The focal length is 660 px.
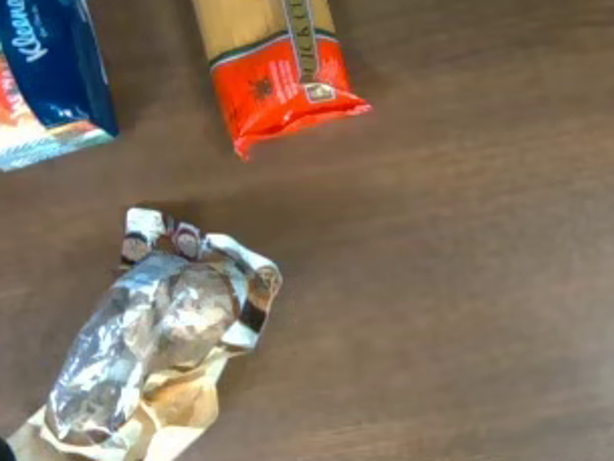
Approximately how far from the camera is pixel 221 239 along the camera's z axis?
40.4cm

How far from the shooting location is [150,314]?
0.388 m

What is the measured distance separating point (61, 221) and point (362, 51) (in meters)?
0.221

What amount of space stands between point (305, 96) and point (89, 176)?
0.151 meters

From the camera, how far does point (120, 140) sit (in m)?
0.449

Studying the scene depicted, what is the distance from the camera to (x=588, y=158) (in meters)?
0.418

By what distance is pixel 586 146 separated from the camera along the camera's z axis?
41.9 cm

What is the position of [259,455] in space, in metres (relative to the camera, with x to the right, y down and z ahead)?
(-0.028, 0.142, 0.423)

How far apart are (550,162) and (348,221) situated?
0.141 m

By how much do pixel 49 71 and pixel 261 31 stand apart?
120mm

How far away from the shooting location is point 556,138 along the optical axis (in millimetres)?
421

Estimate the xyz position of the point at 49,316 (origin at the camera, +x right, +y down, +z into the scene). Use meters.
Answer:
(-0.157, 0.054, 0.444)

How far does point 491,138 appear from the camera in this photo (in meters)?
0.426

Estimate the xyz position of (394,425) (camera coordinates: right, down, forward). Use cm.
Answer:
(5.6, 12.5, 41.6)

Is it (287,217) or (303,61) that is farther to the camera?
(287,217)

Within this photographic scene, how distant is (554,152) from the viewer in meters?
0.421

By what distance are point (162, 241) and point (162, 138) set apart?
0.068m

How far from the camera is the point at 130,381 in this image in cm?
38.1

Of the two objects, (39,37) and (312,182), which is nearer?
(39,37)

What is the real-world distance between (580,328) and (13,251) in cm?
36.6

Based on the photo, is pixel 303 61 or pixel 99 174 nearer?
pixel 303 61
